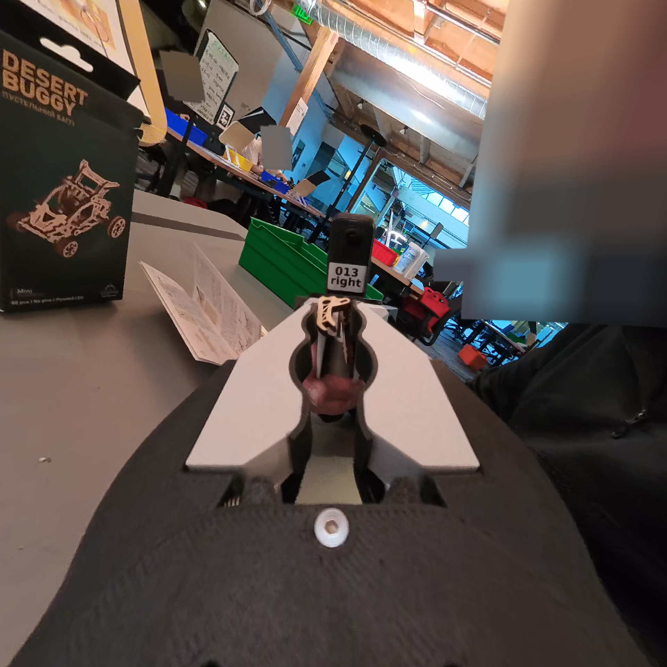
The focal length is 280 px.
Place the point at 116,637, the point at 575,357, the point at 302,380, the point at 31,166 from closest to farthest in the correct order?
the point at 116,637
the point at 302,380
the point at 31,166
the point at 575,357

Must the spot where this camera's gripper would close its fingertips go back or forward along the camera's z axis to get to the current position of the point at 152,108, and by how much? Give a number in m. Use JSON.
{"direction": "forward", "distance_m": 0.157}

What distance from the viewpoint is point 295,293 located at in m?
0.563

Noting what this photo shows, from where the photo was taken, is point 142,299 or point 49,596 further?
point 142,299

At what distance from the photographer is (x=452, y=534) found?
4.8 cm

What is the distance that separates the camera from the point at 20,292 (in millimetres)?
221

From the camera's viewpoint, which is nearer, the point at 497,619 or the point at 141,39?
the point at 497,619

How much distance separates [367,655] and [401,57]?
4.653 m

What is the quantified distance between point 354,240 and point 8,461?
28.6 centimetres

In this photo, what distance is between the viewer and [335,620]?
40 millimetres

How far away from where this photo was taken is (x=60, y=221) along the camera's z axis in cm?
22.6

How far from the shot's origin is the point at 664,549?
140 millimetres

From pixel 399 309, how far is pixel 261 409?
2450 millimetres

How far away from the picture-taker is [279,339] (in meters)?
0.104

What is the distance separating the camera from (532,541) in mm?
51

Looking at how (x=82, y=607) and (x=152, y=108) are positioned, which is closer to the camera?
(x=82, y=607)

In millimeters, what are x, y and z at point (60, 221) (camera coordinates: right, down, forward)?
(-220, -91, 226)

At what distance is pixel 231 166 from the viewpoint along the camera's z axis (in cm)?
227.6

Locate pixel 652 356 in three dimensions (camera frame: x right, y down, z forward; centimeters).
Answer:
(23.7, 1.7, 20.8)

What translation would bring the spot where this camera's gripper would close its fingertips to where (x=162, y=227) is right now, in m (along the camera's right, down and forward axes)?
(-0.340, -0.196, 0.403)

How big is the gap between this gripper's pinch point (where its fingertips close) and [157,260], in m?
0.401

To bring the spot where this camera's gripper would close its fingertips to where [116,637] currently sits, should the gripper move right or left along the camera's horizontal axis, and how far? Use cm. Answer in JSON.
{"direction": "left", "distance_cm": 3.0}

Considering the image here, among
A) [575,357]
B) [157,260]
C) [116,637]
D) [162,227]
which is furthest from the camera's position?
[162,227]

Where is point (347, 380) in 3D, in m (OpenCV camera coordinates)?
(0.012, 0.042, 0.252)

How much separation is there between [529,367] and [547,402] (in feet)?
0.384

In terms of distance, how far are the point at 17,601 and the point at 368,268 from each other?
30.4cm

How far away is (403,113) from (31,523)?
16.730 feet
